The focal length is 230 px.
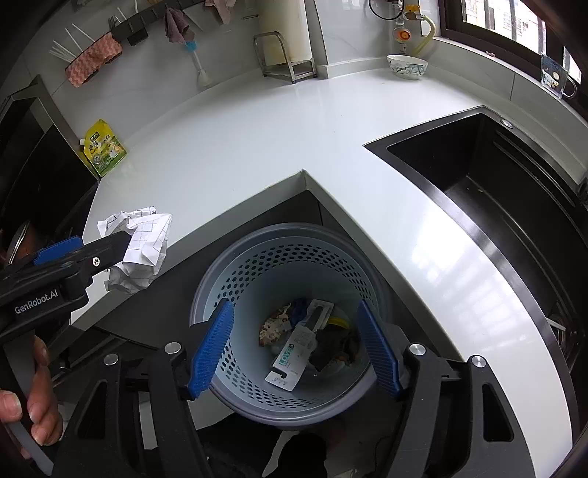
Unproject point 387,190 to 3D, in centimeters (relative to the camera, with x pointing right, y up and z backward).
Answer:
(10.5, 6.8, -23.5)

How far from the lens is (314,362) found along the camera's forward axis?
1.345 ft

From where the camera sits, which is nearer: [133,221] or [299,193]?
[133,221]

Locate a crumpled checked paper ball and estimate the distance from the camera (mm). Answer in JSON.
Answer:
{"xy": [142, 250], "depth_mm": 114}

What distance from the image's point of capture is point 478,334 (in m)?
0.136

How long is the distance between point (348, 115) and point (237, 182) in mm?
229

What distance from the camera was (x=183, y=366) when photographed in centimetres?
6.6

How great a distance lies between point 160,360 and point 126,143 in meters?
0.806

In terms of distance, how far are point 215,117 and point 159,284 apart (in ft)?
1.370

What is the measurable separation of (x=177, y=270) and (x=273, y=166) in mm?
210

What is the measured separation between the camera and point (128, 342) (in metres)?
0.373

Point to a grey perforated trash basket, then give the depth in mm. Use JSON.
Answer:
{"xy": [294, 254], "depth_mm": 362}

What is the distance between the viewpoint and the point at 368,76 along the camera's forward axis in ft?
1.489

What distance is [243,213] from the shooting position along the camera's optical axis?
287 millimetres

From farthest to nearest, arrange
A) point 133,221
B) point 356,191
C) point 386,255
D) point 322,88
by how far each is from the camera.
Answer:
point 322,88
point 356,191
point 386,255
point 133,221

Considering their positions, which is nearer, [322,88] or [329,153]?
[329,153]

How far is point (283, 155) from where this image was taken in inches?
12.04

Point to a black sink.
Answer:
[496, 184]

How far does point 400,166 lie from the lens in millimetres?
251

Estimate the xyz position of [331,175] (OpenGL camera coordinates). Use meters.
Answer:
(0.044, 0.091, -0.263)
